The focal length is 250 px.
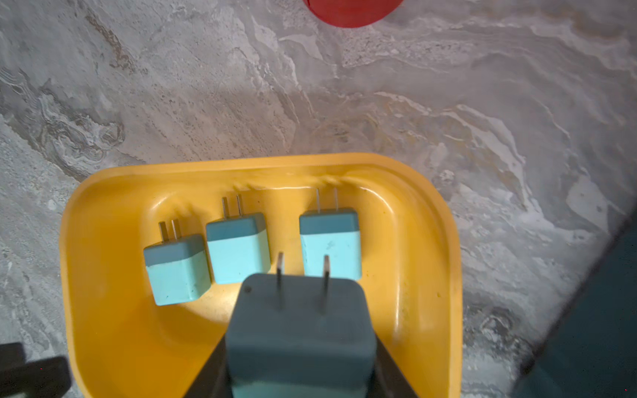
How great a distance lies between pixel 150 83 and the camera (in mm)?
212

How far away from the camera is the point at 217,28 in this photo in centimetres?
20.1

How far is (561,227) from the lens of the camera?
0.584 ft

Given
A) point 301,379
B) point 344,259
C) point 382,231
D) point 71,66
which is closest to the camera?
point 301,379

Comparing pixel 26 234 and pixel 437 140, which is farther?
pixel 26 234

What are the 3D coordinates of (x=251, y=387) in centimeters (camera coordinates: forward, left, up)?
(6.8, 1.9, -4.8)

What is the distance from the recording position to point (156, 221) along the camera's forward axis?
21.5 cm

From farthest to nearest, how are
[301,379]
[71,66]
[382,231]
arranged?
[71,66], [382,231], [301,379]

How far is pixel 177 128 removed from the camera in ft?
0.694

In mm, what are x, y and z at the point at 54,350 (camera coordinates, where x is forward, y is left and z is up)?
(245, 276, -148)

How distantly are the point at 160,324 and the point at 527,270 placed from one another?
0.942 ft

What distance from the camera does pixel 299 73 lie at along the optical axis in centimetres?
19.5

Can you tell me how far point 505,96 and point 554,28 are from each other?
47mm

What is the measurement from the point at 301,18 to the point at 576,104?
0.645 feet

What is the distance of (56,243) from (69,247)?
0.142 metres

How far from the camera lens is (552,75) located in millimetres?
174

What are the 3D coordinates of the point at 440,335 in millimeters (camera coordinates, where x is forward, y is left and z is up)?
(143, -67, -70)

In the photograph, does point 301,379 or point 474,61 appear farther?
point 474,61

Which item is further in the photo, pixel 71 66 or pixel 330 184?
pixel 71 66

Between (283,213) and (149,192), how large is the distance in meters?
0.118

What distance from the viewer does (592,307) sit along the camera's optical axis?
0.166 meters

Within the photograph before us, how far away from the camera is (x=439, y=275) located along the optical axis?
0.142m

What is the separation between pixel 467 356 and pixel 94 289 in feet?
0.885
